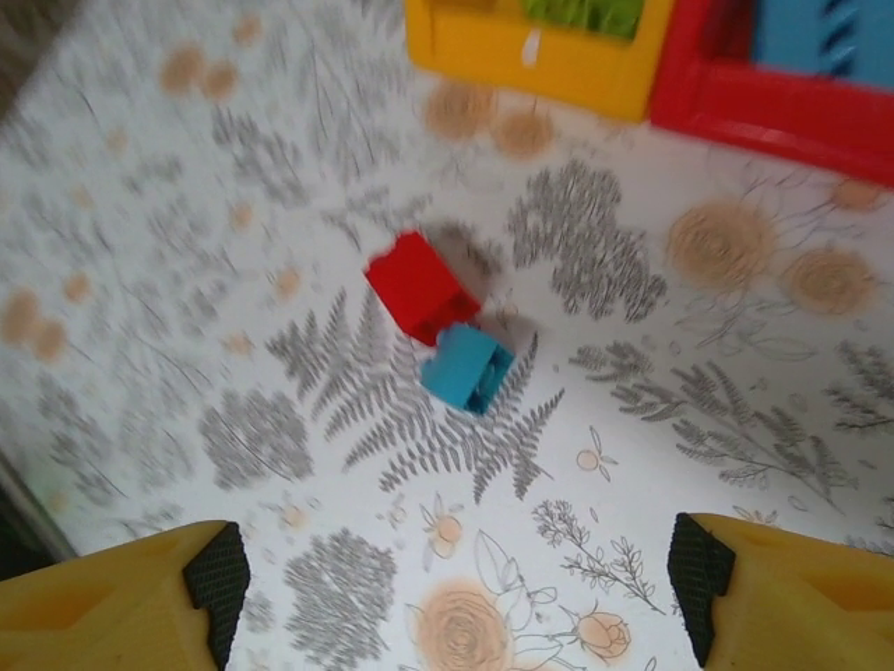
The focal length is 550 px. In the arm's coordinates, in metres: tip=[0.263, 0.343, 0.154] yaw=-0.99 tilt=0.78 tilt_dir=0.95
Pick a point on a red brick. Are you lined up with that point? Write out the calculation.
Red brick: at (419, 287)
Where the gripper would land if lowered straight down: (571, 511)
Offset right in the image ≈ -0.052 m
Offset up in the image ≈ 0.093 m
Image right, in the arm's axes = (cos(yaw), sin(yaw)) = (cos(-0.99), sin(-0.99)) = (0.549, -0.836)
Image up, in the arm's axes = (-sin(yaw), cos(yaw)) = (0.836, 0.549)
Move = offset right × image right + offset up × image up = -0.052 × (0.549, -0.836) + 0.093 × (0.836, 0.549) = (0.049, 0.095) m
Goal = tip + move = (0.263, 0.343) + (0.049, 0.095) = (0.312, 0.438) m
Length of the move = √(0.049² + 0.095²) = 0.107 m
Lined up (within 0.02 m)? 0.107 ≥ 0.02, so no
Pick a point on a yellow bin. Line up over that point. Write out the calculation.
Yellow bin: at (531, 53)
Where the gripper would land if lowered straight down: (571, 511)
Offset right in the image ≈ 0.004 m
Offset up in the image ≈ 0.187 m
Image right, in the arm's axes = (cos(yaw), sin(yaw)) = (cos(-0.99), sin(-0.99)) = (0.549, -0.836)
Image up, in the arm's axes = (-sin(yaw), cos(yaw)) = (0.836, 0.549)
Move = offset right × image right + offset up × image up = 0.004 × (0.549, -0.836) + 0.187 × (0.836, 0.549) = (0.159, 0.099) m
Goal = tip + move = (0.263, 0.343) + (0.159, 0.099) = (0.422, 0.442) m
Length of the move = √(0.159² + 0.099²) = 0.187 m
Lined up to begin with (within 0.02 m)? 0.187 ≥ 0.02, so no
